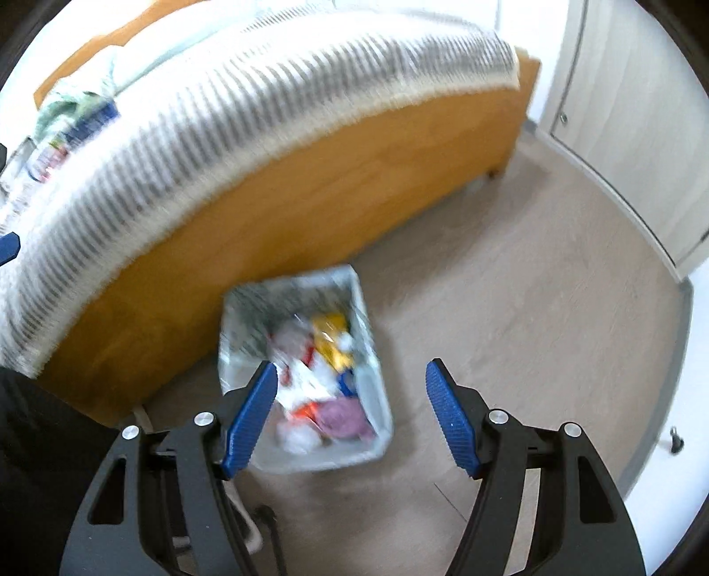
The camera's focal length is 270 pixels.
Operator: By how much does the camera's distance to the point at (x=492, y=293) exceed its distance to the point at (x=373, y=528)?
Robot: around 17 centimetres
Operator: Tell which is farther away: the point at (x=378, y=266) or the point at (x=403, y=467).
Robot: the point at (x=378, y=266)
Operator: What's the range from the camera to the point at (x=579, y=293)?
Robot: around 52 centimetres
Operator: distance from camera to the point at (x=138, y=261)?
Robot: around 26 centimetres
Operator: Estimate the distance from the camera to the point at (x=337, y=210).
Robot: around 43 centimetres
Operator: I want to know how far the point at (x=373, y=528) is from the point at (x=579, y=293).
Robot: around 71 centimetres
